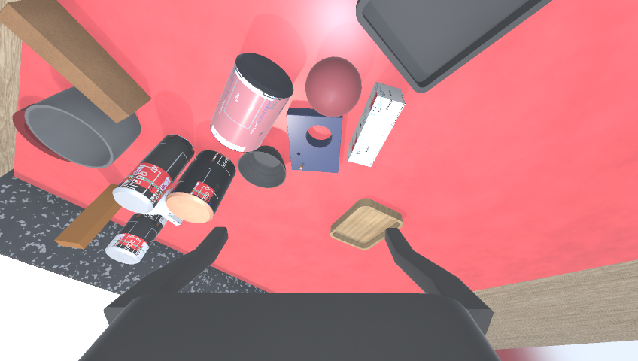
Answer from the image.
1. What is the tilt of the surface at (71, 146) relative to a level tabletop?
89 degrees
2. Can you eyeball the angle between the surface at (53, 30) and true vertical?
0 degrees
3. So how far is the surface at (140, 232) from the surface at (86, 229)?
8.6 centimetres
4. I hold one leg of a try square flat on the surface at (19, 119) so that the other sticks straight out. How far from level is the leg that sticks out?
90 degrees
